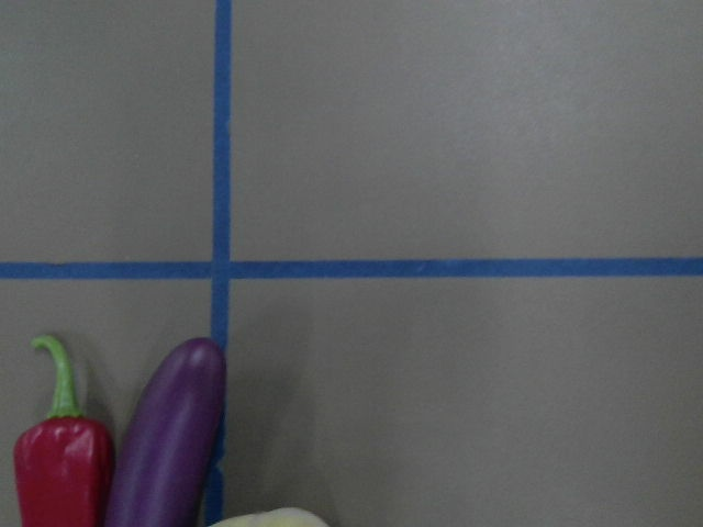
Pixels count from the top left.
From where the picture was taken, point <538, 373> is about 25.7 cm away.
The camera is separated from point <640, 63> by 27.4 cm.
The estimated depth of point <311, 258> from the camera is 27.5 cm.
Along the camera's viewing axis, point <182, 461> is 23.0 cm out.
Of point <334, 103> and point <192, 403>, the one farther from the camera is point <334, 103>.
